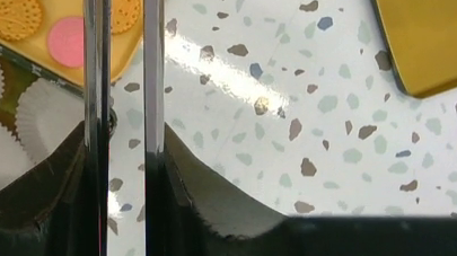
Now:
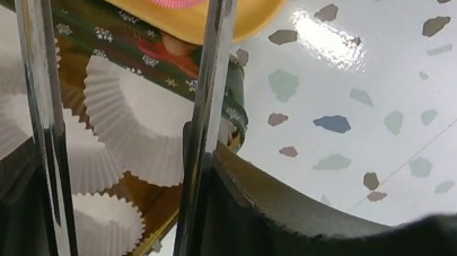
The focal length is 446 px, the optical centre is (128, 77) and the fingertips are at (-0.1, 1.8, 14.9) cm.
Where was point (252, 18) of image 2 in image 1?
[114, 73]
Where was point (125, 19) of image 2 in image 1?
[44, 70]
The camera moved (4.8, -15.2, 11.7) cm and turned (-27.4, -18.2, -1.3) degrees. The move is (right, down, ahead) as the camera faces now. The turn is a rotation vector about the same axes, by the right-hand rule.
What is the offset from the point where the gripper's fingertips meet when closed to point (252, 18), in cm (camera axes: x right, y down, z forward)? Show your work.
Same point in image 1: (114, 73)
Lens distortion: small
With the camera's turn undone = (114, 73) rotated by (27.4, 18.2, 1.3) degrees = (273, -166)
Disparity in y = -166 - 18 = -184 px
Pixels from centre = -166 - 77 = -243 px
Depth = (focal length * move down - pixels from centre * move ahead) / disparity = (446 * (-15.2) - (-243) * 11.7) / (-184) = (-6779.2 - (-2843.1)) / (-184) = -3936.1 / (-184) = 21.4 cm
Right of the camera = (x - centre x) * depth / focal length = (252 - 128) * 21.4 / 446 = 5.9 cm
Down from the camera = (y - centre y) * depth / focal length = (18 - 77) * 21.4 / 446 = -2.8 cm
From the fingertips = (right, down, depth) - fingertips = (5.9, -2.8, 21.4) - (-0.1, 1.8, 14.9) = (6.0, -4.6, 6.5) cm
Between the fingers? no
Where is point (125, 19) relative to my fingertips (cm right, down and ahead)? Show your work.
Same point in image 1: (44, 70)
Lens distortion: small
With the camera's turn undone = (44, 70) rotated by (27.4, 18.2, 1.3) degrees = (191, -164)
Disparity in y = -164 - 19 = -183 px
Pixels from centre = -164 - 77 = -241 px
Depth = (focal length * move down - pixels from centre * move ahead) / disparity = (446 * (-15.2) - (-241) * 11.7) / (-183) = (-6779.2 - (-2819.7)) / (-183) = -3959.5 / (-183) = 21.6 cm
Right of the camera = (x - centre x) * depth / focal length = (125 - 128) * 21.6 / 446 = -0.1 cm
Down from the camera = (y - centre y) * depth / focal length = (19 - 77) * 21.6 / 446 = -2.8 cm
From the fingertips = (right, down, depth) - fingertips = (-0.1, -2.8, 21.6) - (-0.1, 1.8, 14.9) = (0.0, -4.6, 6.7) cm
Between the fingers? no
